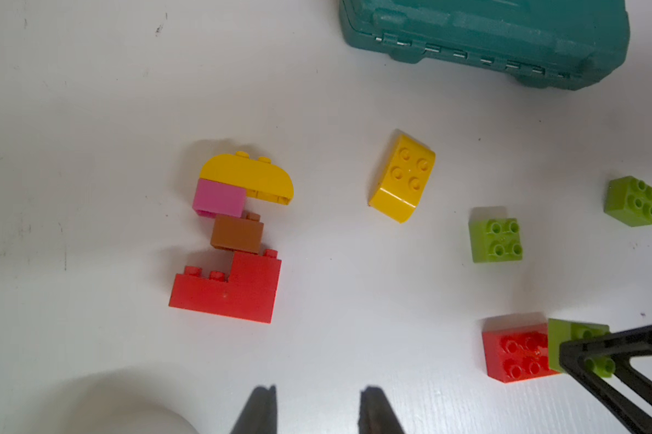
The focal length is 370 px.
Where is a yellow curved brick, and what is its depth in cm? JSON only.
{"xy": [238, 170], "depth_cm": 24.5}
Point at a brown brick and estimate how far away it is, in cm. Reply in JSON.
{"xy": [238, 232], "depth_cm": 23.7}
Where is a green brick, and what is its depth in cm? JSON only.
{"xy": [633, 198], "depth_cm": 31.3}
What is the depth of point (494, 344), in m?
0.28
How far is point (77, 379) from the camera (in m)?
0.23
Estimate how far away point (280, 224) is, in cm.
27.4
